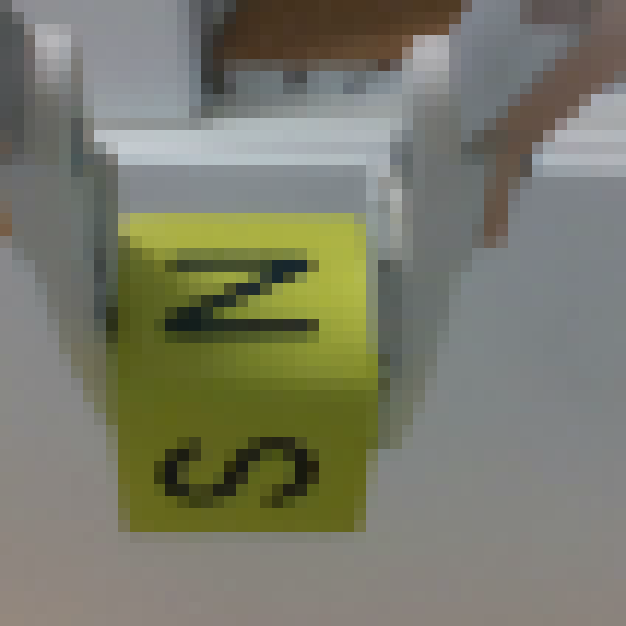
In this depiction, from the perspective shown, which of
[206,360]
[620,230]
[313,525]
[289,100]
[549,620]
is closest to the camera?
[206,360]

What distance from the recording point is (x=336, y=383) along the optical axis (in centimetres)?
17.0

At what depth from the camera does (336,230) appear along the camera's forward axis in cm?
18.7

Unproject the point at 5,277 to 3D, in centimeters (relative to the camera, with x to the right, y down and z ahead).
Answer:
(-10.2, -1.2, 41.3)

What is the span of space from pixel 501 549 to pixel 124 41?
8.56 inches

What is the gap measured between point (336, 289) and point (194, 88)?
8.69 inches

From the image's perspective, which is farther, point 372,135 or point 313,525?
point 372,135

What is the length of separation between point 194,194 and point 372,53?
75mm

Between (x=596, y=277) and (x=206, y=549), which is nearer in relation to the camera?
(x=596, y=277)

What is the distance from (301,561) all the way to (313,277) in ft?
0.975

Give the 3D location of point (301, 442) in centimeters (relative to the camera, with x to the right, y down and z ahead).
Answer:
(-0.2, 1.9, 17.7)

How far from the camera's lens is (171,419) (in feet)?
0.566

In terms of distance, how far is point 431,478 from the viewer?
0.429 meters

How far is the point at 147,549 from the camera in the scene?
0.472 m

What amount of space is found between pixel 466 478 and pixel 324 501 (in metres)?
0.247

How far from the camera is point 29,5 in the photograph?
1.230ft

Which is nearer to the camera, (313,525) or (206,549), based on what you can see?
(313,525)

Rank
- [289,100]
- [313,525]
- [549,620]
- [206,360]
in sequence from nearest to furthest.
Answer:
[206,360], [313,525], [289,100], [549,620]

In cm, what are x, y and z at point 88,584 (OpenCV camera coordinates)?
(-8.9, 10.8, 48.8)

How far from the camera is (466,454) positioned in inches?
16.58

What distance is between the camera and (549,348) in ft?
1.292

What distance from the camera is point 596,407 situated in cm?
40.3

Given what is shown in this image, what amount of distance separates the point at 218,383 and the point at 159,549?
0.317 metres
